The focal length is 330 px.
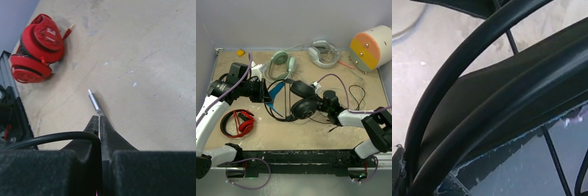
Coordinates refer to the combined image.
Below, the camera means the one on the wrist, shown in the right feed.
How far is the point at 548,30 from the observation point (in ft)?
1.941

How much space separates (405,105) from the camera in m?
0.418

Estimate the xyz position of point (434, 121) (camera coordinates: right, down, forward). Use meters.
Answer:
(-0.021, 0.009, 0.122)

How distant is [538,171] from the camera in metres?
0.645

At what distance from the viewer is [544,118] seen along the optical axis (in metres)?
0.102

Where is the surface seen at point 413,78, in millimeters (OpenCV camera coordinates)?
(-100, -26, 418)

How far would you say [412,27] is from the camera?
1.316 feet

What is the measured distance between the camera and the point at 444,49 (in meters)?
0.443

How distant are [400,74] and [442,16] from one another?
9.7cm

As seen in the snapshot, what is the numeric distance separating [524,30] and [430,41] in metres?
0.183

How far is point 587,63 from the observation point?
0.093 meters

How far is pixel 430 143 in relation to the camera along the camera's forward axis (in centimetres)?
11.8

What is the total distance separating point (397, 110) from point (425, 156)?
1.013ft
